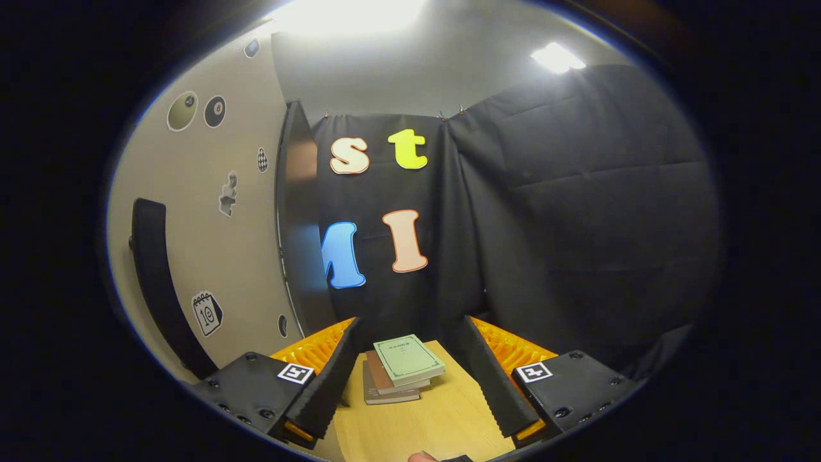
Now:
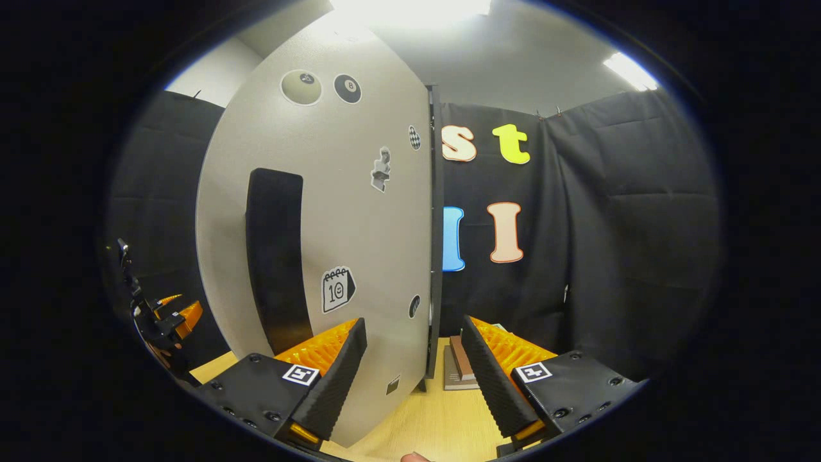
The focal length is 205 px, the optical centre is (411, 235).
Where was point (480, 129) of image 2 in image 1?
[375, 138]
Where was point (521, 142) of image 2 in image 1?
[418, 146]
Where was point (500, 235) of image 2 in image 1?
[399, 244]
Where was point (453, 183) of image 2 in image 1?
[344, 197]
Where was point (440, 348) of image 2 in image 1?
[358, 363]
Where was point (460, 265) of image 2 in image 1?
[361, 280]
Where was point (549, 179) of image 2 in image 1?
[450, 180]
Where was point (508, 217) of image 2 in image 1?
[406, 225]
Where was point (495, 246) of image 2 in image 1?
[395, 256]
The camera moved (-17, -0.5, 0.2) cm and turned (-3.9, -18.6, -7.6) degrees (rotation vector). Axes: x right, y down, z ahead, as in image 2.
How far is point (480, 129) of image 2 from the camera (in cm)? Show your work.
Same point in image 1: (375, 138)
Lens distortion: too large to triangulate
Depth by eye ~ 93.5 cm
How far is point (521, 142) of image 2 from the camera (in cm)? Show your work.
Same point in image 1: (418, 146)
Lens distortion: too large to triangulate
Depth by eye ~ 91.3 cm
